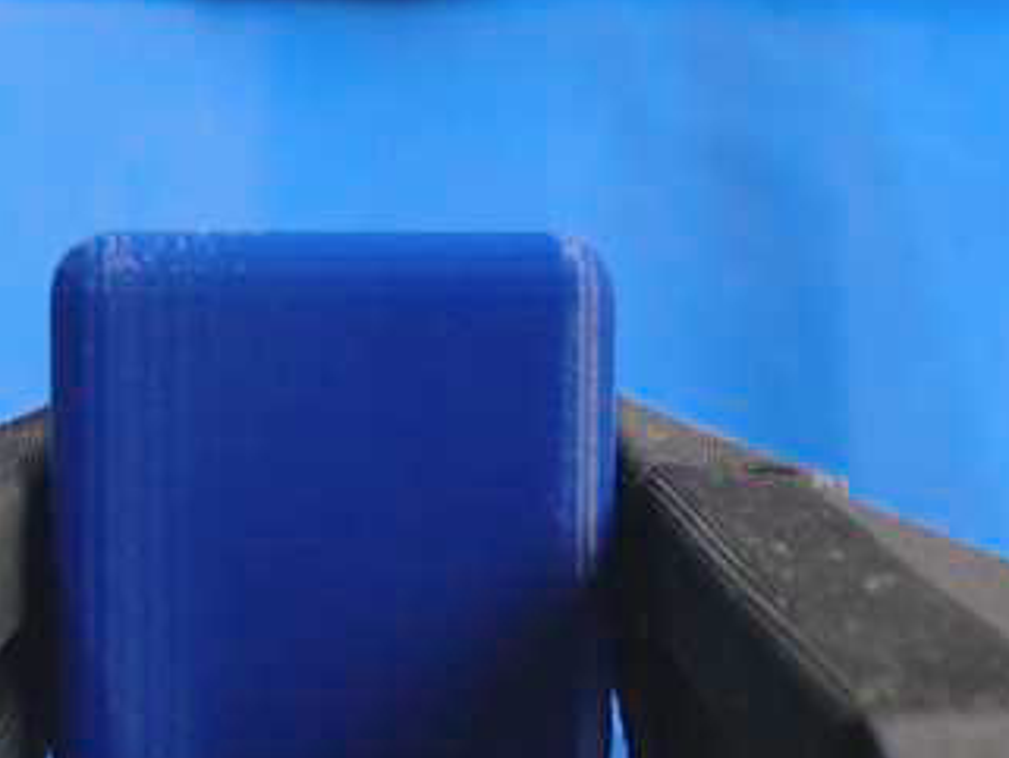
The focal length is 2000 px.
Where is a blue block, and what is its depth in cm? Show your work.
Pixel: (334, 448)
Endpoints: (58, 528), (608, 528)
Apparent span = 608 - 58 = 550 px
Physical span ~ 3.8 cm
Depth = focal length * physical span / apparent span = 2000 * 3.8 / 550 = 13.8 cm
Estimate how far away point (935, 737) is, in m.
0.09
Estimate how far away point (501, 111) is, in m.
0.59
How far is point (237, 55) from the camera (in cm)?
60.7
